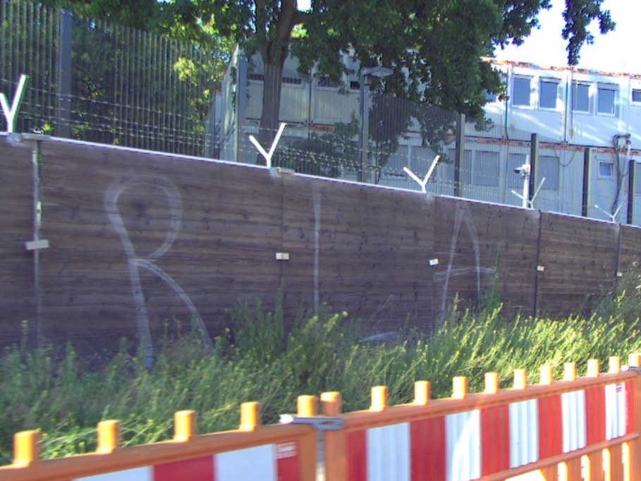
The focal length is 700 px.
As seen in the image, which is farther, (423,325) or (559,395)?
(423,325)

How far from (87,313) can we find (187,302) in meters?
0.98

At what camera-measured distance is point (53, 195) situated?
18.7 ft

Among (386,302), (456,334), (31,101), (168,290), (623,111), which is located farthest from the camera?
(623,111)

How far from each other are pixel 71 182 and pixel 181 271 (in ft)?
4.10

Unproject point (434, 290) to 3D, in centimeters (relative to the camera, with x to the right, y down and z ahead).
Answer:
(146, 62, 897)

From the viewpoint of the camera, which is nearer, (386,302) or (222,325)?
(222,325)

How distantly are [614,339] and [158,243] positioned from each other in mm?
6599

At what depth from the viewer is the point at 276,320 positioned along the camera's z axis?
265 inches

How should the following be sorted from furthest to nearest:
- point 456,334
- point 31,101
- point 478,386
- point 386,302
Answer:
point 386,302 → point 456,334 → point 478,386 → point 31,101

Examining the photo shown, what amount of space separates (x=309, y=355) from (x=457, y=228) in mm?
3664

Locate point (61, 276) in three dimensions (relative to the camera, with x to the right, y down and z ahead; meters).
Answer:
(-2.15, 0.29, 5.75)

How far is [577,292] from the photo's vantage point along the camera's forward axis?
11092 millimetres

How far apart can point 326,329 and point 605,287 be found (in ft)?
19.1

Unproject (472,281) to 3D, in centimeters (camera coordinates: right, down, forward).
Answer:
(206, 54, 949)

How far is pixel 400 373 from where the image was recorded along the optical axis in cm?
687

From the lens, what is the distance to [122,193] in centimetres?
610

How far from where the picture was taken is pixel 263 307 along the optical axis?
711cm

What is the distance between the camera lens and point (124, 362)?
5671 millimetres

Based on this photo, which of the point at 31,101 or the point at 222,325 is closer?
the point at 31,101

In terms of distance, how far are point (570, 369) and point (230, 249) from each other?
4.13 meters

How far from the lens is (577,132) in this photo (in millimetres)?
26404

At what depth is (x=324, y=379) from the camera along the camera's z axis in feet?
20.4
